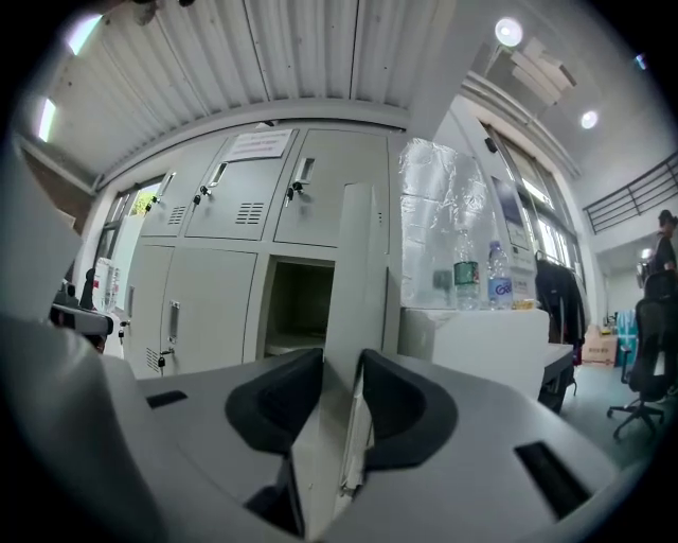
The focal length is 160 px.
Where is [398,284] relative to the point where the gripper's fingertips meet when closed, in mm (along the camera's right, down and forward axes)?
(130, -23, 221)

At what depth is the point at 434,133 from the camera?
3.153 ft

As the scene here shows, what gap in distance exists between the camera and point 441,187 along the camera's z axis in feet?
1.46

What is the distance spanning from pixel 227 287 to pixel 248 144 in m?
0.48

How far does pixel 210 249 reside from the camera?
33.3cm

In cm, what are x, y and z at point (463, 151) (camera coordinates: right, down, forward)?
(118.0, -115.4, 109.4)

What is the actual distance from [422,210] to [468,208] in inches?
7.86

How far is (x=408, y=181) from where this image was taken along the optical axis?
0.44m

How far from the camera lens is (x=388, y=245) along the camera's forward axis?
0.35m

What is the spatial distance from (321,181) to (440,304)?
42.7cm

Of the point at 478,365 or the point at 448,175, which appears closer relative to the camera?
the point at 478,365

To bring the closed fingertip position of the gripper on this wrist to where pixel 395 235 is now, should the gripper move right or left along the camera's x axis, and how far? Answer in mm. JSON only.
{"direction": "right", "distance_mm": 133}

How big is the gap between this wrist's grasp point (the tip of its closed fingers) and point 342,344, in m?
0.008

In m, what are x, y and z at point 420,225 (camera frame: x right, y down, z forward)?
(0.208, -0.120, 0.387)

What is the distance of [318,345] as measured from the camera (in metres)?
0.42

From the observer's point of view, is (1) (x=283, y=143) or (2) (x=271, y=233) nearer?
(2) (x=271, y=233)

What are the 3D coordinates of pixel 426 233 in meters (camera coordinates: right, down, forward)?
(0.222, -0.096, 0.382)

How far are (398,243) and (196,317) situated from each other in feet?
1.67

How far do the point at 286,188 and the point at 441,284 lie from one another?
462 millimetres

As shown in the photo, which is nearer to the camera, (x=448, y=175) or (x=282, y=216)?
(x=282, y=216)

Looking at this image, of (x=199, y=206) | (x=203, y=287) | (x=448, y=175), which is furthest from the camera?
(x=448, y=175)

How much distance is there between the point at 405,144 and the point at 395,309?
1.985 ft

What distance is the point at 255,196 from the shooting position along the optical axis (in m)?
0.37

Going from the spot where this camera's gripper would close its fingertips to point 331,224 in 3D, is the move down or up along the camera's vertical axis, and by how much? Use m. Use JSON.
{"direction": "up", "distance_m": 0.159}

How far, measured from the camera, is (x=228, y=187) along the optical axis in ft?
1.23

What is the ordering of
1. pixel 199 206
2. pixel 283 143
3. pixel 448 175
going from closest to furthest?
pixel 199 206 → pixel 283 143 → pixel 448 175

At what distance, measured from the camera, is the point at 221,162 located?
0.40 m
